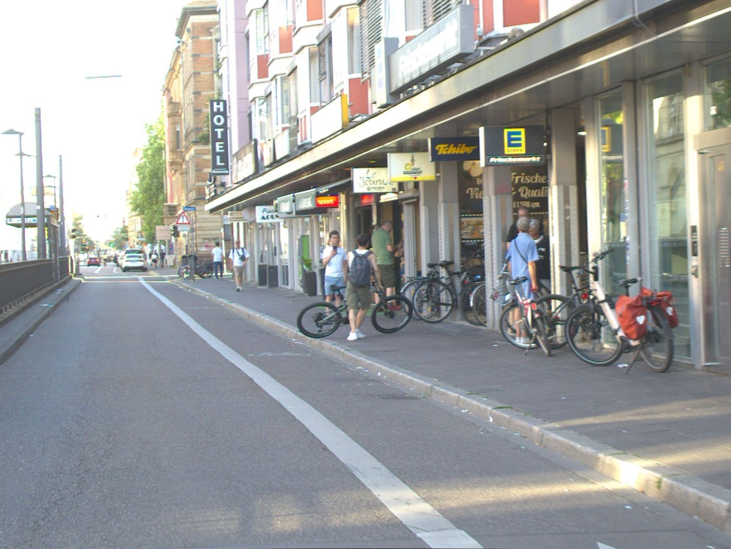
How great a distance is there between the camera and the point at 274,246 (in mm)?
59886

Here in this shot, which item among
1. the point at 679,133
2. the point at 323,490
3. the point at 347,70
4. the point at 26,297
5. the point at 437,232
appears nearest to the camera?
the point at 323,490

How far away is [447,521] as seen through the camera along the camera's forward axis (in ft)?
29.0

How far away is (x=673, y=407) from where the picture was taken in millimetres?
13161

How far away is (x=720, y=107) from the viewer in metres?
14.9

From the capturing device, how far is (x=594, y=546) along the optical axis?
810cm

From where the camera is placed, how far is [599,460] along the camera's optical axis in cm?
1053

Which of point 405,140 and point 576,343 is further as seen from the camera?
point 405,140

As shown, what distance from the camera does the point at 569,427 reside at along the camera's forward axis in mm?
12185

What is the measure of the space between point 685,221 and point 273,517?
835cm

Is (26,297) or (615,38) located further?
(26,297)

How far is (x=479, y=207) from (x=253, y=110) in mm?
32375

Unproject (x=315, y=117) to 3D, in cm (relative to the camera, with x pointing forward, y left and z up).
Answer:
(4168, 132, 414)

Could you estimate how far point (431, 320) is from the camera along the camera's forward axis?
27684mm

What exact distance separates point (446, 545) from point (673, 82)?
353 inches

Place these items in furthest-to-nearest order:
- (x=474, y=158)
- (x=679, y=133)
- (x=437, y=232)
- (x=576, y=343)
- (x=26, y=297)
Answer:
(x=26, y=297) → (x=437, y=232) → (x=474, y=158) → (x=679, y=133) → (x=576, y=343)

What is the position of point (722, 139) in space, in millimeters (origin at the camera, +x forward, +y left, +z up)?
(14717, -3356, 1264)

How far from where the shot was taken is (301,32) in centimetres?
4687

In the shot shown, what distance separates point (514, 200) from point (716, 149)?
8431mm

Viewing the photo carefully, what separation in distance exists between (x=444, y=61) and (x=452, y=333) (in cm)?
499

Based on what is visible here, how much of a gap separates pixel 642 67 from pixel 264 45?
1573 inches

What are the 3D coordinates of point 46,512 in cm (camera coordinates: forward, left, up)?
(931, 189, -140)

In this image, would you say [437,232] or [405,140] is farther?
[437,232]
